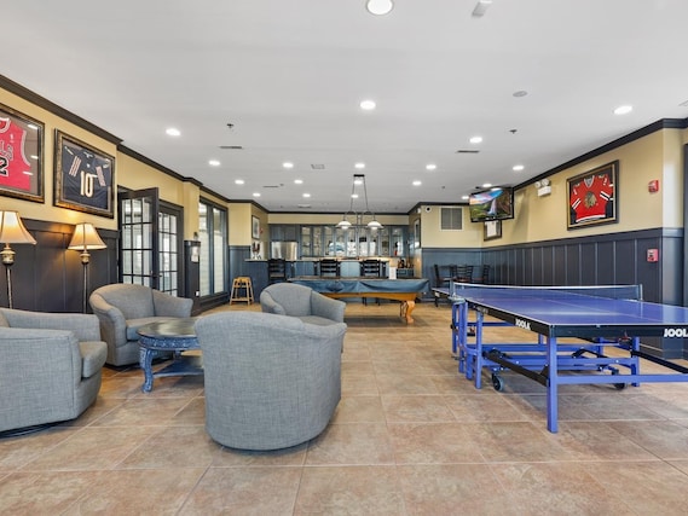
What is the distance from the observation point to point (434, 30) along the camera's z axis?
2.56 m

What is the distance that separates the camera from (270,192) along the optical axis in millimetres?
8678

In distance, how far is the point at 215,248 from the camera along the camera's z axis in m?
9.22

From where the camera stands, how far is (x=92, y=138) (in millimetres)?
4597

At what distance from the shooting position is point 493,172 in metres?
6.62

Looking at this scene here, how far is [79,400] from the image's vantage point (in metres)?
2.59

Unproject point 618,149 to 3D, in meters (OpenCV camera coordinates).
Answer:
(3.80, -1.51, 4.81)

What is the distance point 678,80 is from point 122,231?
22.2ft

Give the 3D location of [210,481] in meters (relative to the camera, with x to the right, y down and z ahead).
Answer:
(-0.69, 1.16, 1.89)

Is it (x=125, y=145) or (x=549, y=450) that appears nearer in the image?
(x=549, y=450)

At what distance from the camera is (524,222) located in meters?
7.50

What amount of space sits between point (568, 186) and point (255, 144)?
16.7 feet

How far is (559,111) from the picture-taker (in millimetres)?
3895

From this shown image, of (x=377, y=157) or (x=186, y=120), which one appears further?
(x=377, y=157)

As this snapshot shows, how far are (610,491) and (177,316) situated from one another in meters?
4.29

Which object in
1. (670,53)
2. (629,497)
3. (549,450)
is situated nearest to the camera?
(629,497)

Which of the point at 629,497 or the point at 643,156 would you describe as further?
the point at 643,156

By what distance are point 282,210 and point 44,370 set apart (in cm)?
944

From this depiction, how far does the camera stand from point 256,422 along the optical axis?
2.09 meters

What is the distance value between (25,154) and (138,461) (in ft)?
11.0

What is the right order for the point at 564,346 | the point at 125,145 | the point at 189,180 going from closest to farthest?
the point at 564,346 < the point at 125,145 < the point at 189,180

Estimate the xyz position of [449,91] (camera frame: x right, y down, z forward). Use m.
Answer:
(1.03, -1.63, 3.46)

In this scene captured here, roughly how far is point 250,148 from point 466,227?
6682mm
